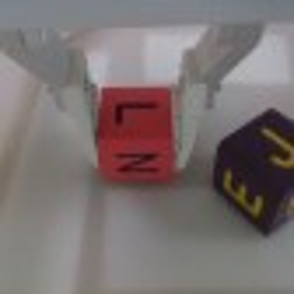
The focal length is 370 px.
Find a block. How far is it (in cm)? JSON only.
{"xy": [134, 141], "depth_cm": 16.1}
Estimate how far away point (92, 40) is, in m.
0.260
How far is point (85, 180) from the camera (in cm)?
19.2
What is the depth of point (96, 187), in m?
0.190
